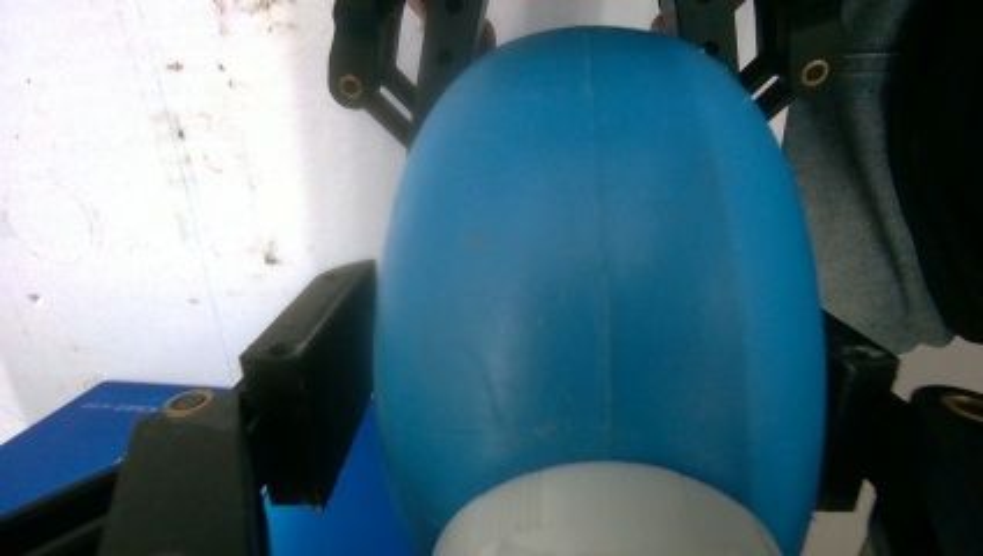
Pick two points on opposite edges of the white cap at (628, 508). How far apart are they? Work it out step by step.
Real size: about 3.2 cm
Edges: (462, 508), (745, 508)
Size in pixels = 745 - 462 = 283 px
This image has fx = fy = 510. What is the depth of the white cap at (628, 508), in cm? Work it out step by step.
Distance from the camera = focal length * real size / size in pixels = 510 * 3.2 / 283 = 5.8 cm
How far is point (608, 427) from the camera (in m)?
0.060
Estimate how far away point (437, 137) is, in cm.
7.5
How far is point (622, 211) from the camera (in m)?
0.062
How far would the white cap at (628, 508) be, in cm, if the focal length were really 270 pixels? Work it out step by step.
Distance from the camera = focal length * real size / size in pixels = 270 * 3.2 / 283 = 3.1 cm
